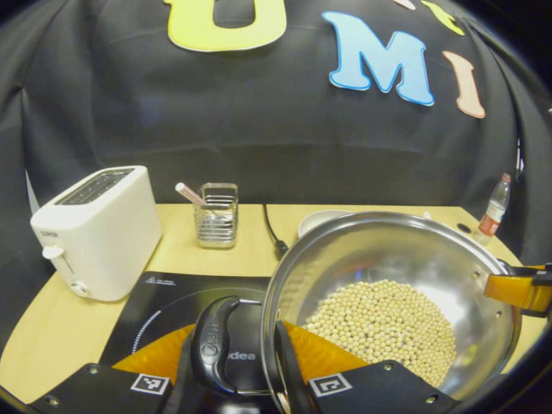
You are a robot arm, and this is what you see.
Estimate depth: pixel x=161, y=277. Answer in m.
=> 0.272 m from the camera.
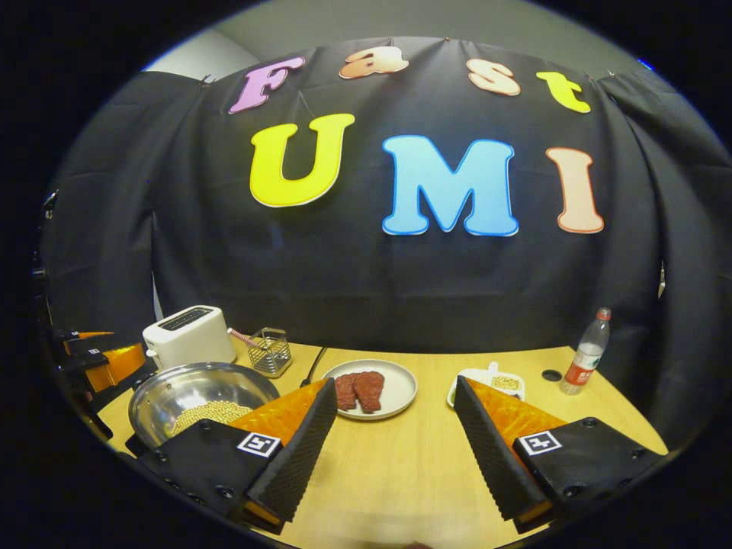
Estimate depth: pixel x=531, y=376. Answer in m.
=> 0.432 m from the camera.
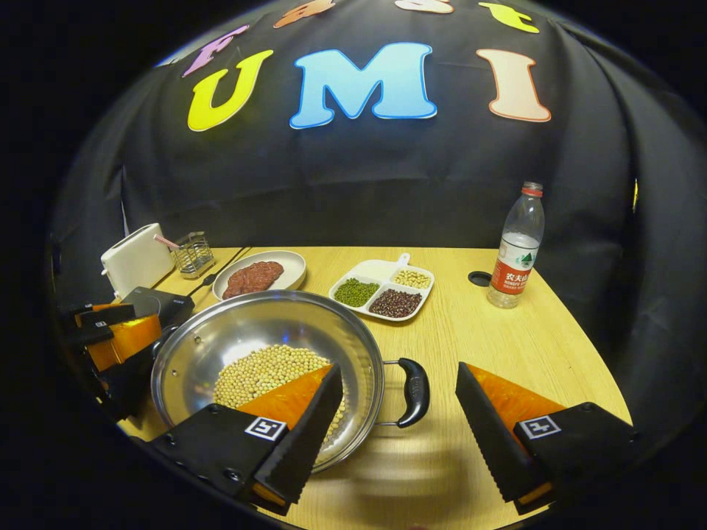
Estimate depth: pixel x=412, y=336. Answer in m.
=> 0.308 m from the camera.
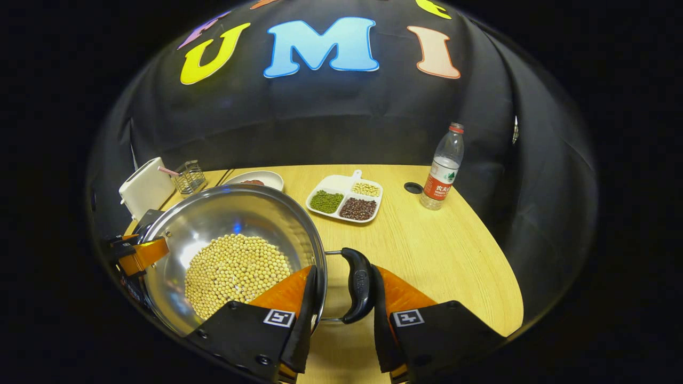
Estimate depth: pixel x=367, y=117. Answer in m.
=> 0.483 m from the camera.
